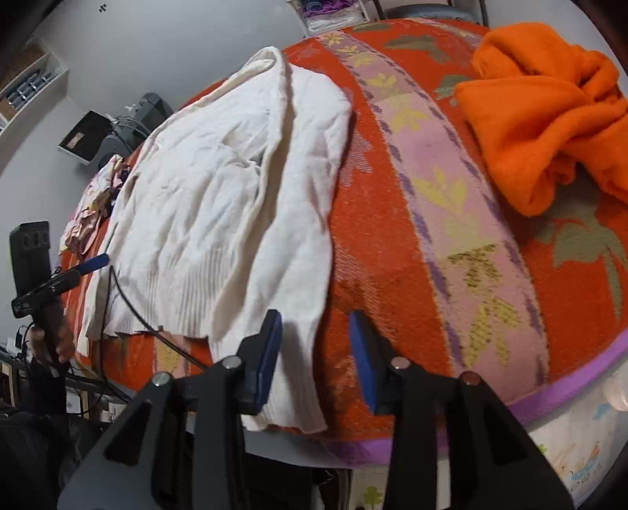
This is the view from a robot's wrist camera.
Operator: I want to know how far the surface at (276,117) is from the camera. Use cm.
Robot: 21.1 cm
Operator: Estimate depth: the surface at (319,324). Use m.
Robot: 0.125 m
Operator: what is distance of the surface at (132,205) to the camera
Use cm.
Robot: 32.6 cm
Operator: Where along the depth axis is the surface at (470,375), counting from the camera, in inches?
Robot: 2.5 in
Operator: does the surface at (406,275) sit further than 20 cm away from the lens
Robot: No
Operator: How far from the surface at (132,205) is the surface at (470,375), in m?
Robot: 0.477 m
